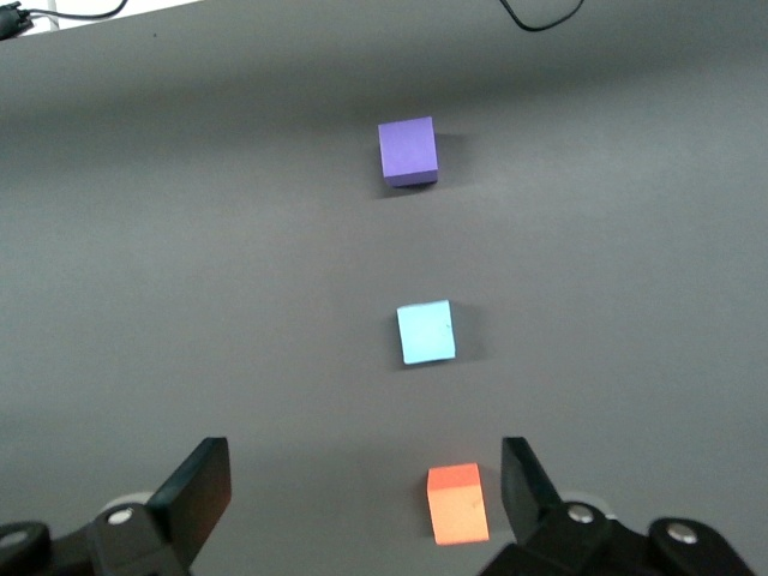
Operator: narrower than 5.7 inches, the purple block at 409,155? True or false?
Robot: True.
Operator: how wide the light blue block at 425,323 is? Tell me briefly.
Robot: About 2.2 inches.
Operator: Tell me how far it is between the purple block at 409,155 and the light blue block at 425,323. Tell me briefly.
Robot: That's roughly 7.5 inches.
